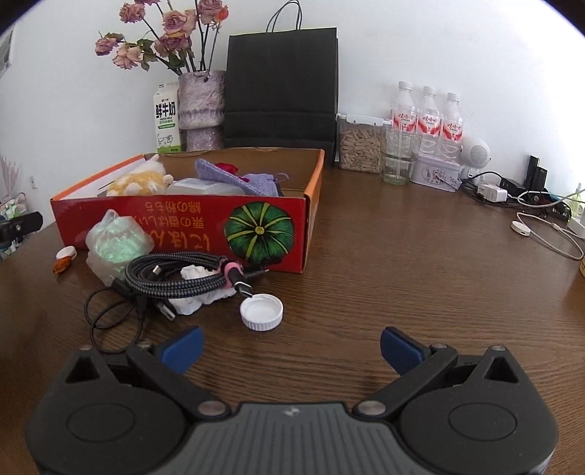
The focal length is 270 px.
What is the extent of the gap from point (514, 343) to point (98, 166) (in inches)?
48.42

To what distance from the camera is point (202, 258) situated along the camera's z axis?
223 millimetres

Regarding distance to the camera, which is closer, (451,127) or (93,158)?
(451,127)

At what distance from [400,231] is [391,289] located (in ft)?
0.402

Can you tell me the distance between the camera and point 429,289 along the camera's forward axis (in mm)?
222

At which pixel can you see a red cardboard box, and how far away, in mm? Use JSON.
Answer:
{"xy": [191, 223], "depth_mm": 221}

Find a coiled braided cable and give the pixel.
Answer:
[183, 274]

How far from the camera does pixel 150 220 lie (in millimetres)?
224

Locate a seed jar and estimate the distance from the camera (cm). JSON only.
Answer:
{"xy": [361, 145], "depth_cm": 52.5}

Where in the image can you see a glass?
(397,164)

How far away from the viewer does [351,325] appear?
188 mm

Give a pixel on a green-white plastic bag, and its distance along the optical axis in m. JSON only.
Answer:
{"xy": [117, 244], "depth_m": 0.194}

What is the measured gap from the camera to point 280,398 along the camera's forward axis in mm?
139

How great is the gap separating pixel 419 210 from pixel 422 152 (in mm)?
254

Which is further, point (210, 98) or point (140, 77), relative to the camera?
point (140, 77)

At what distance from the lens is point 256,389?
0.144 metres

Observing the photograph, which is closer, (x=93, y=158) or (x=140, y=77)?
(x=140, y=77)

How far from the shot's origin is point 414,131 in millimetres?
523

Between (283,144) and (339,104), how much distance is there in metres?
0.185

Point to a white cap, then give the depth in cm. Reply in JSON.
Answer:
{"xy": [262, 311], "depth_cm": 18.5}

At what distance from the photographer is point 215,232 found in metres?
0.223

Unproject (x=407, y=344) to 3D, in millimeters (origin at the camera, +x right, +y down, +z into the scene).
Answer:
(47, 33, 101)

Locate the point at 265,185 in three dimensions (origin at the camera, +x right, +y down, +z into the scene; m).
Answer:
(-0.033, -0.094, 0.315)
